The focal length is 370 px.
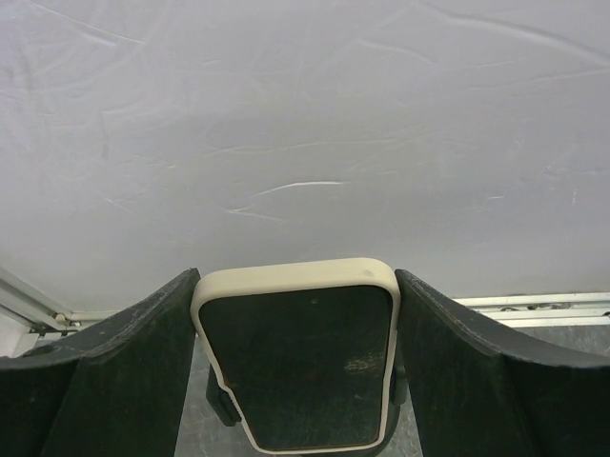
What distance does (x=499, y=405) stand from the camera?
0.068m

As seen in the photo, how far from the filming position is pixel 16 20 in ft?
0.616

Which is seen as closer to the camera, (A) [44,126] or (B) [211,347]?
(B) [211,347]

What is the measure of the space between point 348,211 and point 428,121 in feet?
0.325

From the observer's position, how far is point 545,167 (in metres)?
0.258

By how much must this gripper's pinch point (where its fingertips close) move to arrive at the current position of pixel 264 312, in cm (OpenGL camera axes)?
(-1.2, -0.9, 1.6)

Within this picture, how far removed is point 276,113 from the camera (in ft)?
0.751

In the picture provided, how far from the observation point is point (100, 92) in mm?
220

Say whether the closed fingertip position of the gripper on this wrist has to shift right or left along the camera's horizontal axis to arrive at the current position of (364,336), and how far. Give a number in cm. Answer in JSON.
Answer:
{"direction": "right", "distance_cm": 2.5}

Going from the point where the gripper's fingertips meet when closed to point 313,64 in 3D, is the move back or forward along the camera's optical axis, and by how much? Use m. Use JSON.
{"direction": "forward", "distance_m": 0.054}

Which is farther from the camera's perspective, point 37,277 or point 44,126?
point 37,277

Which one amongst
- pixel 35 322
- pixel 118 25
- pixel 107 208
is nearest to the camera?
pixel 118 25

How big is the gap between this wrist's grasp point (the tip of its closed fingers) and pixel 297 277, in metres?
0.023

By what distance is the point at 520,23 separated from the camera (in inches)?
7.16

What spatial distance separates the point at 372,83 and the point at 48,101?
0.196m

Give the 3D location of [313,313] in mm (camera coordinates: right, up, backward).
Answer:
(3, -30, -133)

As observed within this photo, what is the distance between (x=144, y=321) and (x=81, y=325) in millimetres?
429

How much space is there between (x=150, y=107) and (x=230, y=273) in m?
0.148

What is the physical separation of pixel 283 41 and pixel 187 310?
14.5 cm

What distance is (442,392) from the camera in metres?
0.096

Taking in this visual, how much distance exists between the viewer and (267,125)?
23.6 cm

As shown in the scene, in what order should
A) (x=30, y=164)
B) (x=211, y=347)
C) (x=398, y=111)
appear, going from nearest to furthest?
(x=211, y=347) → (x=398, y=111) → (x=30, y=164)

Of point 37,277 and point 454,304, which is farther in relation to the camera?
point 37,277

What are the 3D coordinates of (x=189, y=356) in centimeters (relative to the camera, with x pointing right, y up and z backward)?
(-3.9, -4.4, -12.7)

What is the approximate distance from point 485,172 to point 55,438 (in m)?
0.275

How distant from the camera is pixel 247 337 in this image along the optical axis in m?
0.142

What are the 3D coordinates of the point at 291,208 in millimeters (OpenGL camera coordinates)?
(-10, 16, -302)
